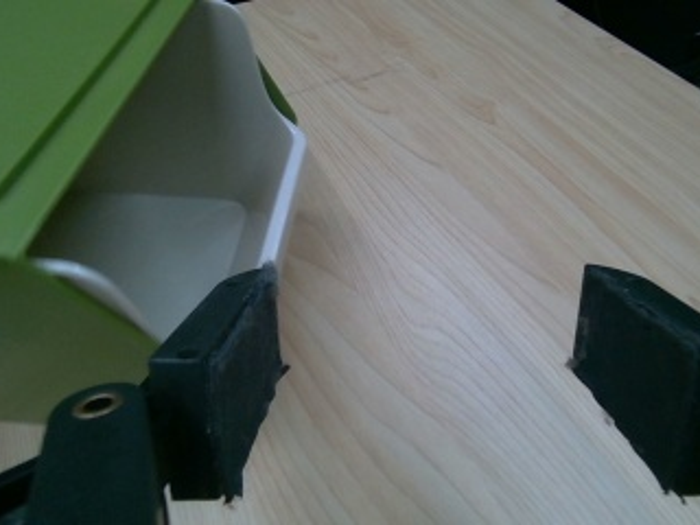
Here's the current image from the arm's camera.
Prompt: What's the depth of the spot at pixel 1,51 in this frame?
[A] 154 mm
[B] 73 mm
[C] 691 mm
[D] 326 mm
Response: A

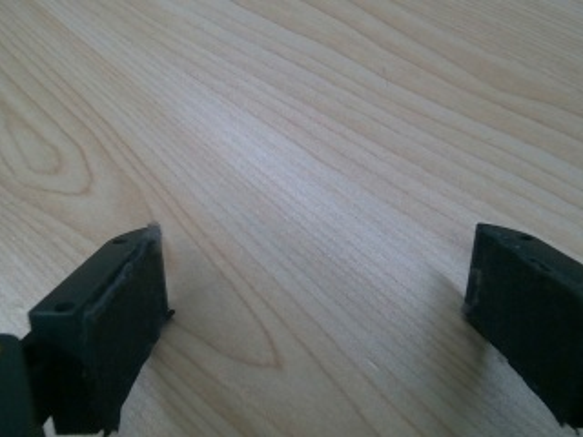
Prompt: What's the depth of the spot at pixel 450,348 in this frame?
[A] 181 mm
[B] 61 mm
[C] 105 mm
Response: C

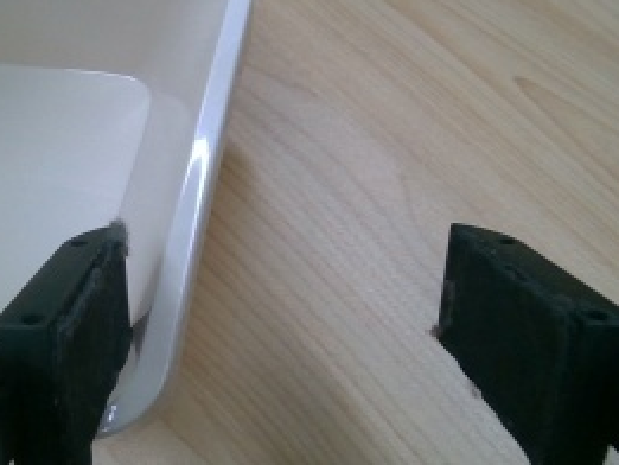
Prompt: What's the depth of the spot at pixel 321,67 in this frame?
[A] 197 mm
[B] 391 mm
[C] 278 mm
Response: A

